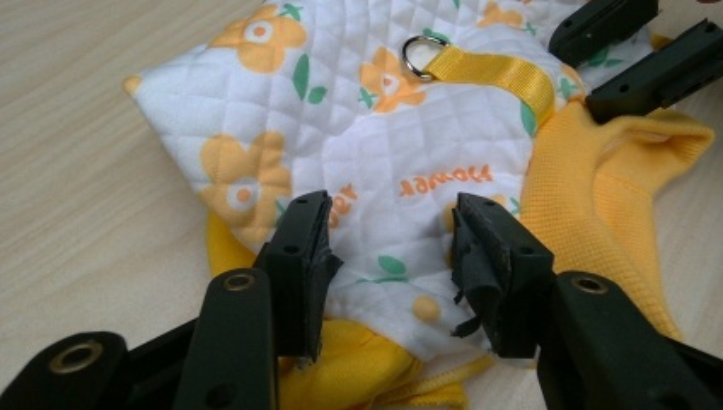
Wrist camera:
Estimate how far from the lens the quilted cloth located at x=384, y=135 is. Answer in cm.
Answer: approximately 11.5 cm
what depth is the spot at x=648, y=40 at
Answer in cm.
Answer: approximately 16.0 cm
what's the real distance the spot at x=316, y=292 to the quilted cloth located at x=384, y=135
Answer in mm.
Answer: approximately 57 mm
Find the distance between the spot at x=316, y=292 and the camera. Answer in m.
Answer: approximately 0.076 m
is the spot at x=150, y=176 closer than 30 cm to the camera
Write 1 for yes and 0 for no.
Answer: 1
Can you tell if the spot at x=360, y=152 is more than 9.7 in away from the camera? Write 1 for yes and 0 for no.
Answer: 0
